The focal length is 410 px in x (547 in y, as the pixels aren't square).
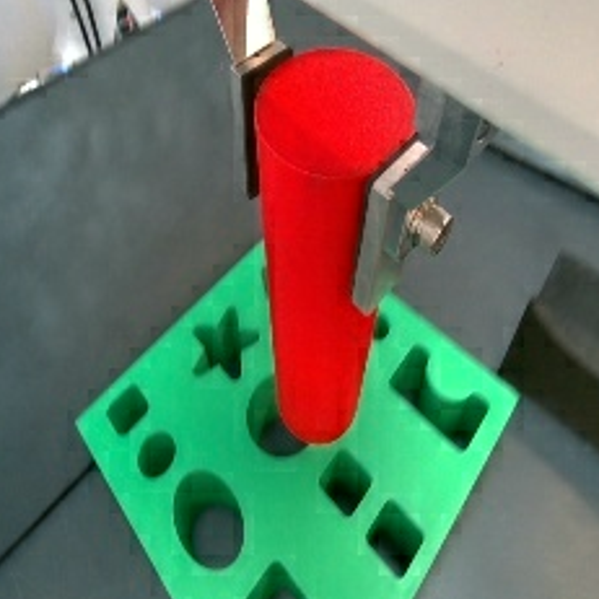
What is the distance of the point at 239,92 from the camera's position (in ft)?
0.433

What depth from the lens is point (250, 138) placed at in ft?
0.462

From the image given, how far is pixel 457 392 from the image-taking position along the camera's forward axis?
0.962 ft

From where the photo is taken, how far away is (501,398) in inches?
11.38

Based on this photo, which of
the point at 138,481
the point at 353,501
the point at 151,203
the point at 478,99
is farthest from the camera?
the point at 151,203

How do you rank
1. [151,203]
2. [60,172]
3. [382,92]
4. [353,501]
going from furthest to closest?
1. [151,203]
2. [60,172]
3. [353,501]
4. [382,92]

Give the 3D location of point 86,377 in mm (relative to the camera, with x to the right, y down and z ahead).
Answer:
(-175, 48, 327)

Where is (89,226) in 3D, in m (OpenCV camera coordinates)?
(-0.175, -0.045, 0.333)

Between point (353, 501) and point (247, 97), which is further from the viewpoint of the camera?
point (353, 501)

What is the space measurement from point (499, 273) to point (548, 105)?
38.8cm

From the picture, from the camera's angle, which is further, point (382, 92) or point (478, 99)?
point (382, 92)

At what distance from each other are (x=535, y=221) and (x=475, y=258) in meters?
0.084

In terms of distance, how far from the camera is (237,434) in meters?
0.285

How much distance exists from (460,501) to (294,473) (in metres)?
0.106

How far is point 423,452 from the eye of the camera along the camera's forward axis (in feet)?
0.892

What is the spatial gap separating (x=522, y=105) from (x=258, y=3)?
9.1cm

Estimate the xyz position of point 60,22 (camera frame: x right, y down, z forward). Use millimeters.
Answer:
(-290, -253, 485)

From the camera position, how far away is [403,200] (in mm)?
104

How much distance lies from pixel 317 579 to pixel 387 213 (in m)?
0.191

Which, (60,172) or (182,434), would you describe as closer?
(182,434)

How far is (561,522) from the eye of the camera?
29.3 cm

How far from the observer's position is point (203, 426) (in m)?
0.289

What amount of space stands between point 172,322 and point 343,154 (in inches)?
11.22
